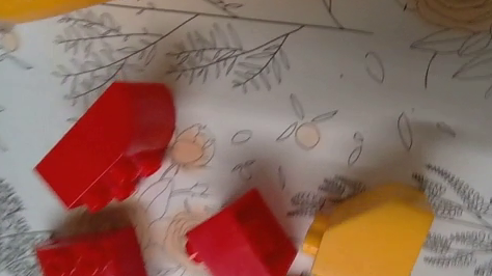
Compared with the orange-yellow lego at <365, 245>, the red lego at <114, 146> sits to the left in the photo.
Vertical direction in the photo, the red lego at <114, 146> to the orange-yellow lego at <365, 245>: down.
